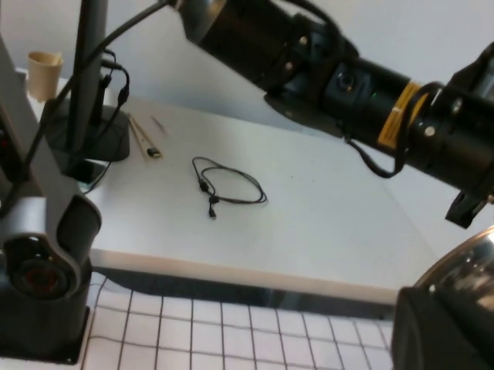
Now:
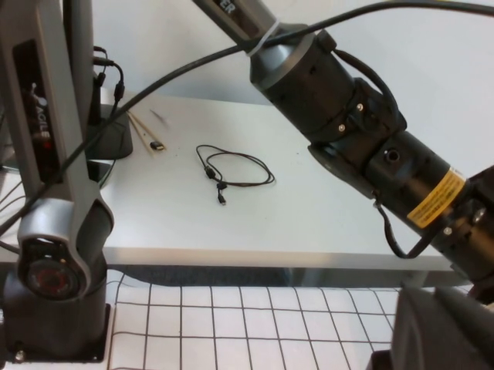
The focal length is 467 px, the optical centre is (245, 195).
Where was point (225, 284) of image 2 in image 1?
[208, 298]
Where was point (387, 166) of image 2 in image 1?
moved
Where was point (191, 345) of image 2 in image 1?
[166, 357]
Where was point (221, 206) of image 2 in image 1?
[211, 221]
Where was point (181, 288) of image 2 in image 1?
[163, 298]
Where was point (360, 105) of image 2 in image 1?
moved
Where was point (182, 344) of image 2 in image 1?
[158, 356]
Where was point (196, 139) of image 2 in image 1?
[193, 151]
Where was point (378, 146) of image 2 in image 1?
moved
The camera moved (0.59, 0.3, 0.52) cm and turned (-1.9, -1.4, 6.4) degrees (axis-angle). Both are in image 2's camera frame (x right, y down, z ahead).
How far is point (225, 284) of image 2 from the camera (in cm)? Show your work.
Same point in image 1: (208, 298)
Lens distortion: small
With the camera's turn undone = (208, 298) rotated by (1.9, 1.4, -6.4) degrees = (230, 285)
Parallax in x = 230 − 225 = 5 px, too small to triangulate
Depth ≈ 66.3 cm
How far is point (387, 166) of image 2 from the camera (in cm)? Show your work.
Same point in image 1: it moved, so can't triangulate
Depth ≈ 35.2 cm
